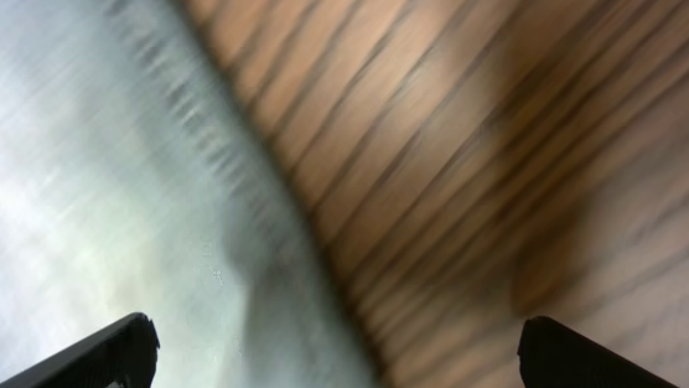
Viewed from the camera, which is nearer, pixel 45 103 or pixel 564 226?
pixel 564 226

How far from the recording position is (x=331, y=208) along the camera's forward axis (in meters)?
0.109

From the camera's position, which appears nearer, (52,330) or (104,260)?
(104,260)

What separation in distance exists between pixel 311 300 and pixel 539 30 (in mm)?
91

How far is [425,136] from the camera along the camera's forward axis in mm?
95

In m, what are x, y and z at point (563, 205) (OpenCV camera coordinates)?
(0.049, 0.002, 0.091)

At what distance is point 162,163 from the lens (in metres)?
0.121

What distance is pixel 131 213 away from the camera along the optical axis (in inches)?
5.22

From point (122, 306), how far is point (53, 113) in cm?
7.3

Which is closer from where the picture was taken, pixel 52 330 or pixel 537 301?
pixel 537 301

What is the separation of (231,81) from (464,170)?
64 mm

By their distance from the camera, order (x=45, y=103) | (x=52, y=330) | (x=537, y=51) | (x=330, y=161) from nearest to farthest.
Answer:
(x=537, y=51), (x=330, y=161), (x=45, y=103), (x=52, y=330)

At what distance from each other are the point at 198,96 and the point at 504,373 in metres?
0.113

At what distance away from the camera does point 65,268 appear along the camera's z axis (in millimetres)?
153

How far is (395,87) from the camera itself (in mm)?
93

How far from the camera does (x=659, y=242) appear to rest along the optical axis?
0.088 m

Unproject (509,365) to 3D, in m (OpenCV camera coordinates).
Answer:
(0.044, 0.046, 0.109)

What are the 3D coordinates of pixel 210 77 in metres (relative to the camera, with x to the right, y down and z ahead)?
(-0.036, -0.031, 0.107)

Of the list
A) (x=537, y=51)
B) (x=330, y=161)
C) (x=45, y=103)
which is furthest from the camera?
(x=45, y=103)

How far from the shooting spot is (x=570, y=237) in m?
0.093

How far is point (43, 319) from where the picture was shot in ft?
0.558

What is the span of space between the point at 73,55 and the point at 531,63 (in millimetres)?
126
